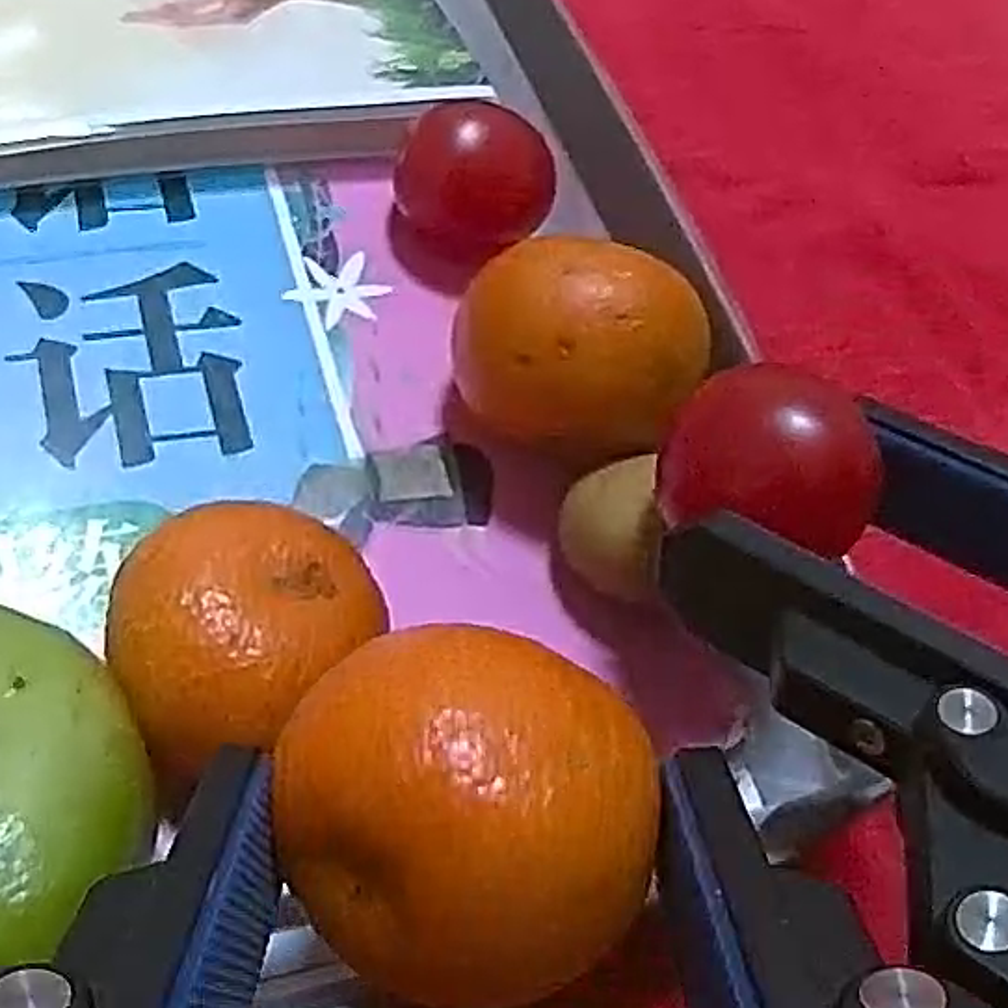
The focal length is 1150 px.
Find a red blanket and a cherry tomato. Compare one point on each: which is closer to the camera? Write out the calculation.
Red blanket: pixel (941, 186), depth ≈ 27.5 cm
Cherry tomato: pixel (776, 447), depth ≈ 14.7 cm
Depths: 14.7 < 27.5
Answer: cherry tomato
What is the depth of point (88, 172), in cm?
19.9
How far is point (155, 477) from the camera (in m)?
0.176
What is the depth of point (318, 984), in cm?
12.4
